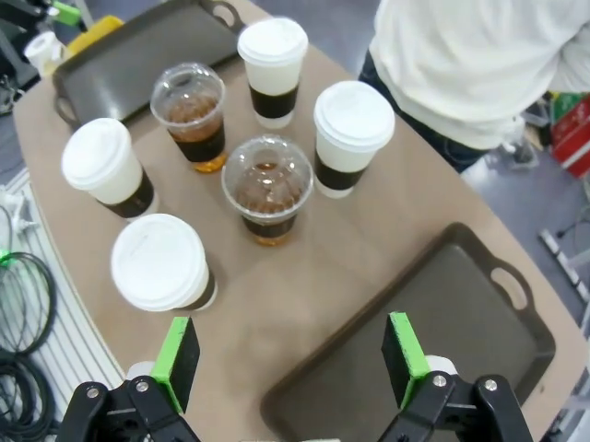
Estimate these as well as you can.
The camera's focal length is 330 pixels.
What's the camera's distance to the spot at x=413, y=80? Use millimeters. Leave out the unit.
511
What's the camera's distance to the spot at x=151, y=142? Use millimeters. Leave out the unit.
504
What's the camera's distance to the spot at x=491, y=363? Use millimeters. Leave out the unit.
412
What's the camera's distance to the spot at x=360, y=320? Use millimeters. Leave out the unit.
417
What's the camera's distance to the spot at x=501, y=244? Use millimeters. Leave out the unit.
476
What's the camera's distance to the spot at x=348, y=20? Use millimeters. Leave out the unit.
1906
